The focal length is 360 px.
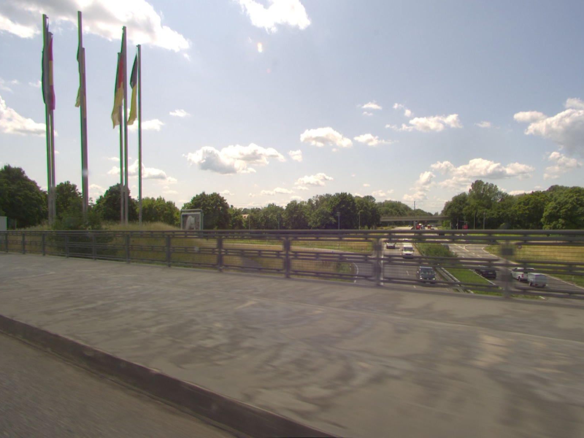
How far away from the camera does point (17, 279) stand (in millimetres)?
8931

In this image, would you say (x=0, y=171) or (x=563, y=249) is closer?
(x=563, y=249)

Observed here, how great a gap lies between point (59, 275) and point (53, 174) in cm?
3025

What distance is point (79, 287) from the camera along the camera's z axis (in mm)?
7668

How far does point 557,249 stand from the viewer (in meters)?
5.09

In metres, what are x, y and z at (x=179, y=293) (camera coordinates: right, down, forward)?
(-2.07, 1.33, 6.69)

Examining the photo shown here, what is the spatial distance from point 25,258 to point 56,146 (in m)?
28.1

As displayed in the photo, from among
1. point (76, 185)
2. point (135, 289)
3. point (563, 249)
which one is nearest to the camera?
point (563, 249)

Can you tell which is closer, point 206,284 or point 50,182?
point 206,284

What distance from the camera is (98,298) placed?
655cm

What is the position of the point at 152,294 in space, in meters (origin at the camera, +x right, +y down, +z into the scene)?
(-2.57, 1.35, 6.73)

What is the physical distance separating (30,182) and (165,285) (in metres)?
80.6

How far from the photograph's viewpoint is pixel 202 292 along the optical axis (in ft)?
22.1

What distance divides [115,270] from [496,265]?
9.32 meters

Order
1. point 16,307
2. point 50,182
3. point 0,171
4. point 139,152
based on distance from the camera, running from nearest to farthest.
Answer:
point 16,307
point 50,182
point 139,152
point 0,171

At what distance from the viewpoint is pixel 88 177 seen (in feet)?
133

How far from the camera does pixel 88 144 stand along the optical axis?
4060cm

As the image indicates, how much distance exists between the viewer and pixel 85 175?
33593mm

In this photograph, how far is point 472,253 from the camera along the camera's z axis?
228 inches

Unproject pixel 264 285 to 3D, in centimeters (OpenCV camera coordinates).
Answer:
(-54, 129, 716)

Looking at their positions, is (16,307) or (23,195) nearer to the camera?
(16,307)

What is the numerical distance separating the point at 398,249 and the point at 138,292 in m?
4.90

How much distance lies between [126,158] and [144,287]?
32.0 meters
